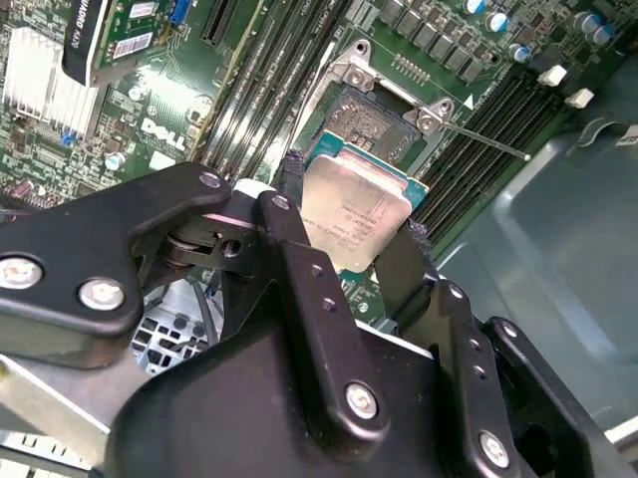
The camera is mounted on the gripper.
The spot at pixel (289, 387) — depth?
6.5 centimeters
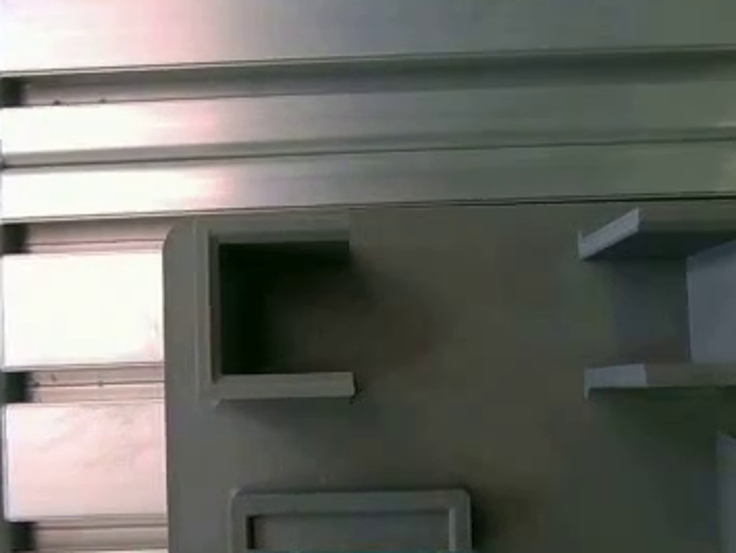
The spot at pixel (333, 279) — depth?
21.4 centimeters
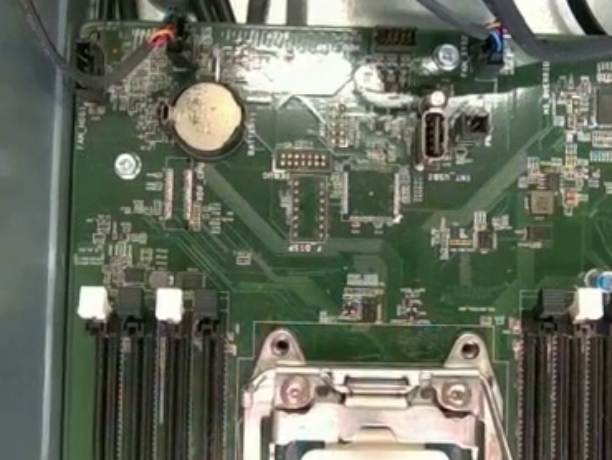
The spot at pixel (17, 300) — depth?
16.8 centimeters
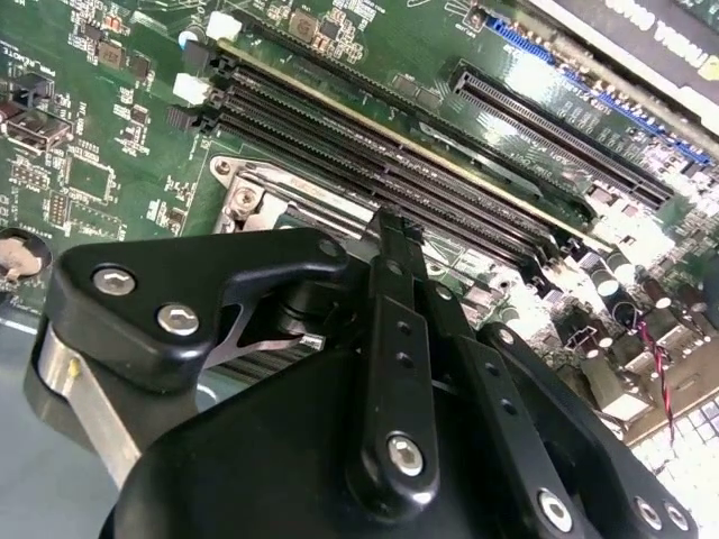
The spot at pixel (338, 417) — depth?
7.3 centimeters
